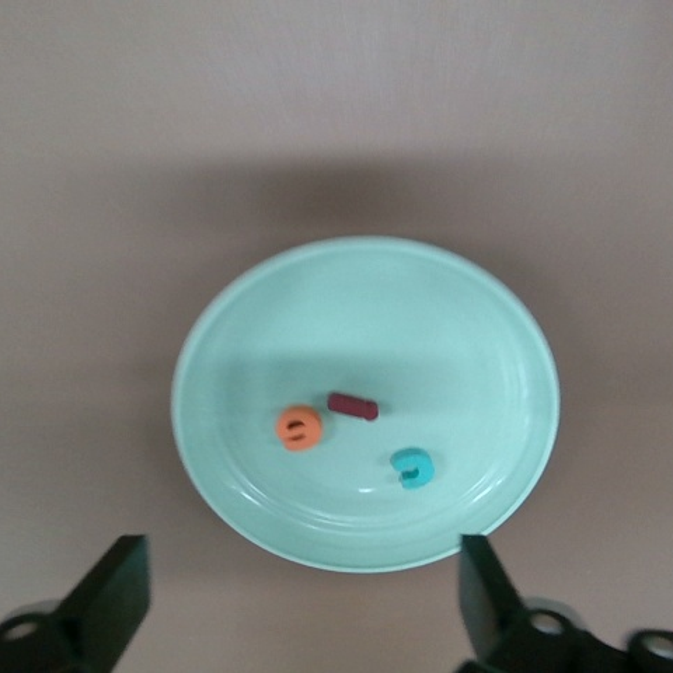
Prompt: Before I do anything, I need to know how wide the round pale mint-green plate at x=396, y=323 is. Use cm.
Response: 19.7 cm.

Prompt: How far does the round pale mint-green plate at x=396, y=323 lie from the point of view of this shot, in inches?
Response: 11.1 in.

